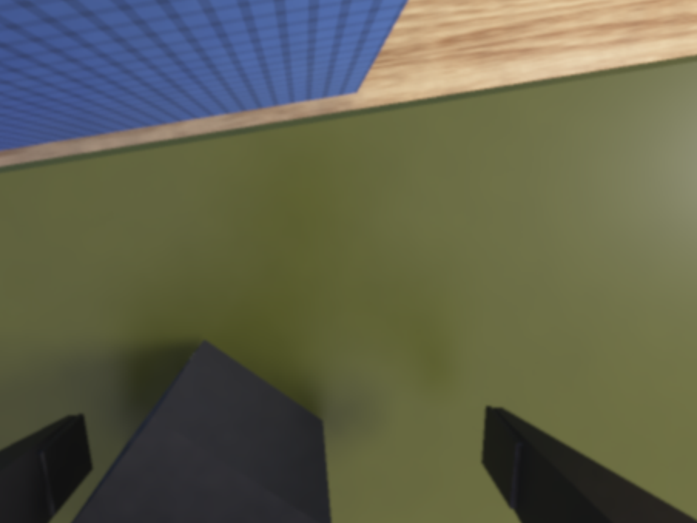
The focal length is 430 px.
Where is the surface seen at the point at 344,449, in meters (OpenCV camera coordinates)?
(-0.001, 0.060, 0.130)

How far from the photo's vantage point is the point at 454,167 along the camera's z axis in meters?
0.12

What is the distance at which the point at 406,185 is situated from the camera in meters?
0.12

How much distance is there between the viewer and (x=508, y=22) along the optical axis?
976 millimetres

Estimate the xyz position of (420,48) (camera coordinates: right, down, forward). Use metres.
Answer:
(0.146, -0.446, 0.964)

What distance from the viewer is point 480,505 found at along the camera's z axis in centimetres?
13.8

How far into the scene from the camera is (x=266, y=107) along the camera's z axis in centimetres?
94.2

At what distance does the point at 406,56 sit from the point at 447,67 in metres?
0.09

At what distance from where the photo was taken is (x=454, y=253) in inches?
4.85

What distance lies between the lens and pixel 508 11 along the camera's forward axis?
3.191 ft

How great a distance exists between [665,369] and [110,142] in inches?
41.16

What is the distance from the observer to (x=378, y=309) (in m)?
0.12

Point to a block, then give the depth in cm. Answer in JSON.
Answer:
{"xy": [204, 506], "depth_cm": 8.0}
